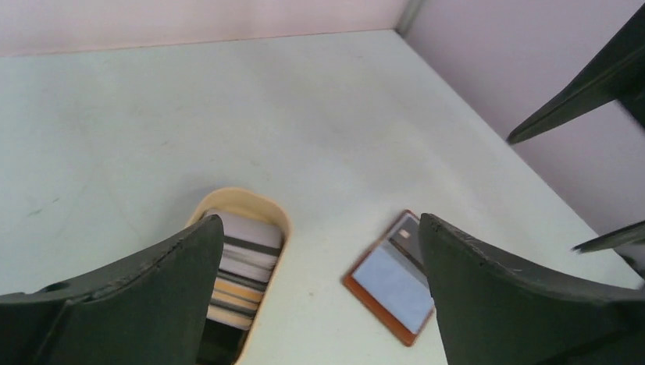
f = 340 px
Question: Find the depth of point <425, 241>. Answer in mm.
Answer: 139 mm

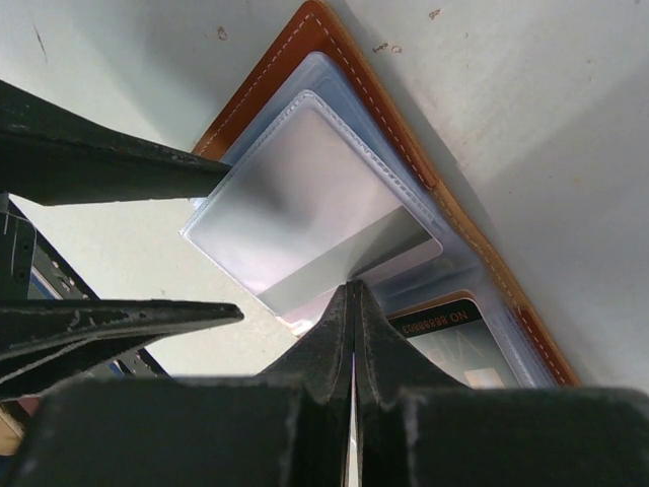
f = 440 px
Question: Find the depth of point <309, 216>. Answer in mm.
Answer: 137 mm

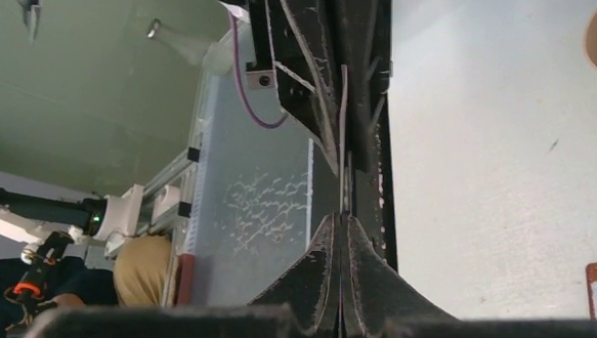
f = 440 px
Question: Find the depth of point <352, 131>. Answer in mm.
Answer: 173 mm

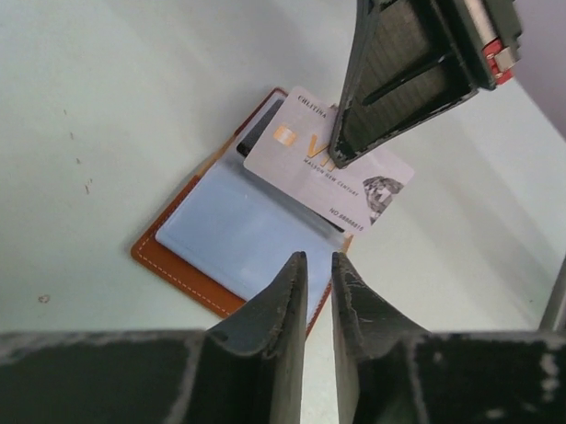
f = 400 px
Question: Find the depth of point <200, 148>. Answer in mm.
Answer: 249 mm

